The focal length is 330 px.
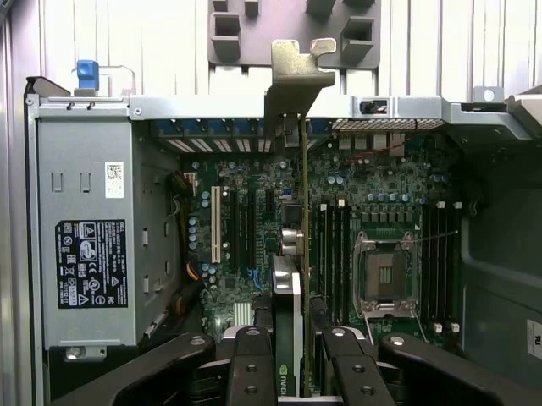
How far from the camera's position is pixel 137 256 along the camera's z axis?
0.247 metres

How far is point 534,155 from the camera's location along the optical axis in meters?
0.281

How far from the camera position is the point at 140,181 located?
0.253 metres

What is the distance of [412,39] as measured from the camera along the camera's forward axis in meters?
0.406

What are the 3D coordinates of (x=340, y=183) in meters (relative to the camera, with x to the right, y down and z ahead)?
(0.081, -0.028, 0.384)

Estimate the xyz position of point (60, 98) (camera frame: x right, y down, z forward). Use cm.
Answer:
(-14.7, -7.7, 23.2)

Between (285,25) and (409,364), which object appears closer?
(409,364)

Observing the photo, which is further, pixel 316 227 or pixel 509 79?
pixel 509 79

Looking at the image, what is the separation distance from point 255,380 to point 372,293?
0.338 metres

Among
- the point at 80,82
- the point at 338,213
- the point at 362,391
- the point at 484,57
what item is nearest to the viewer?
the point at 362,391

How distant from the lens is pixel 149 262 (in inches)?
10.79

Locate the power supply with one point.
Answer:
(85, 245)

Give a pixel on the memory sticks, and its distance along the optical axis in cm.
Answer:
(334, 253), 38.7 cm

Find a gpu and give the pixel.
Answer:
[289, 287]

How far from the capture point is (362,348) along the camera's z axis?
10.3cm

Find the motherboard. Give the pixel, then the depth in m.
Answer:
[246, 229], 0.383 m

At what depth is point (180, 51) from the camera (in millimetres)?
395

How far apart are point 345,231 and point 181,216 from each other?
18.6 cm

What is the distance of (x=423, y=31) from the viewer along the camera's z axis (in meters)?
0.407

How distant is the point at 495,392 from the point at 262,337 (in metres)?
0.062

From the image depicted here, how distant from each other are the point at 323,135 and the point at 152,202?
15.5cm
